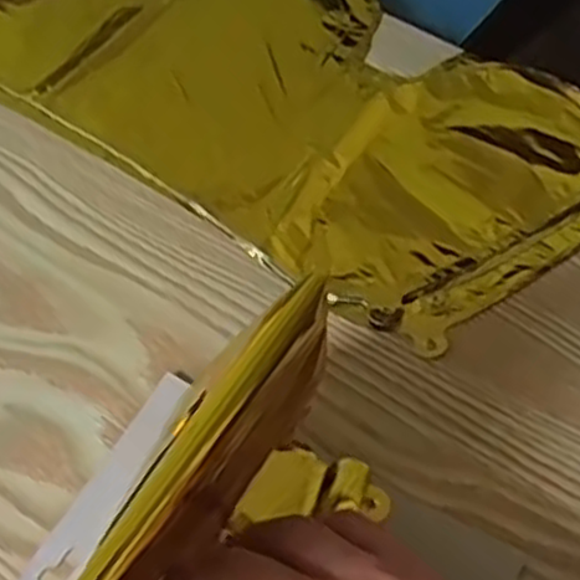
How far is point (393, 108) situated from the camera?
483mm

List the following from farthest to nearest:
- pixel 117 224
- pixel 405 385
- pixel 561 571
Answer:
pixel 117 224
pixel 405 385
pixel 561 571

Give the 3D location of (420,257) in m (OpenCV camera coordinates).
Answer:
(0.063, -0.015, 0.417)

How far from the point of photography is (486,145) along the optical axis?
0.463 metres

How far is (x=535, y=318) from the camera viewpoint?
0.406 meters

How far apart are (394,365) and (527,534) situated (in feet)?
0.301

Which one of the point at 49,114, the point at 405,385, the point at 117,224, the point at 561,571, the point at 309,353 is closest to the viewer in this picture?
the point at 309,353

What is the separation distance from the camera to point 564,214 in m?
0.444

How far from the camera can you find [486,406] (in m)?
0.376

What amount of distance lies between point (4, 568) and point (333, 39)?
34.8 cm

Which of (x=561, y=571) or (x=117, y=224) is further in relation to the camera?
(x=117, y=224)

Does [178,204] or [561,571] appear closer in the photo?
[561,571]

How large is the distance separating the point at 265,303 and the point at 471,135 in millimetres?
154

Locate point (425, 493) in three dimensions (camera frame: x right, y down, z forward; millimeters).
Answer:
(55, 83, 350)

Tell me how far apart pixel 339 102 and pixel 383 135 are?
33mm

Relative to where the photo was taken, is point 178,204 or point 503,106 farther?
point 503,106

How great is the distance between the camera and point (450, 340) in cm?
39.5

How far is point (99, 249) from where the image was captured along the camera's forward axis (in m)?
0.419

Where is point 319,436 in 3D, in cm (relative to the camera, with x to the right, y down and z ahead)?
(1.3, 6.1, 36.2)

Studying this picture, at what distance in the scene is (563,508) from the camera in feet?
1.143

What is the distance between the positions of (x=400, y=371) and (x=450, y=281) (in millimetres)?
57

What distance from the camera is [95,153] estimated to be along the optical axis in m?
0.455

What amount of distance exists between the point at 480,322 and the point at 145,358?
15.4 centimetres
